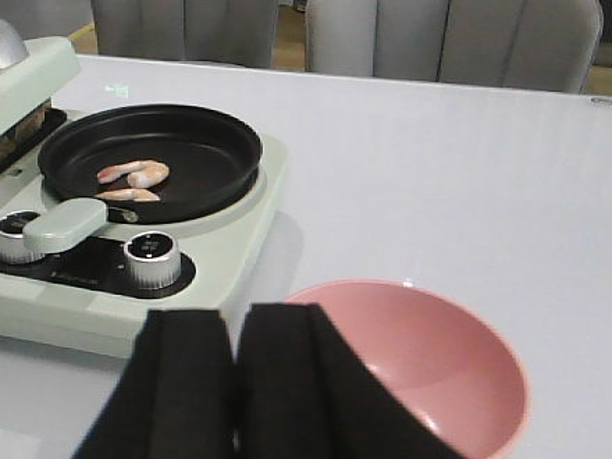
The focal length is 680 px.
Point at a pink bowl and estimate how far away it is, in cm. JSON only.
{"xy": [443, 362], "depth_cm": 37.3}
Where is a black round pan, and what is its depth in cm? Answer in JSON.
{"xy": [212, 152], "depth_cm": 55.3}
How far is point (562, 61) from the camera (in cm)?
110.5
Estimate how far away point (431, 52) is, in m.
1.270
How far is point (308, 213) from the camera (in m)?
0.575
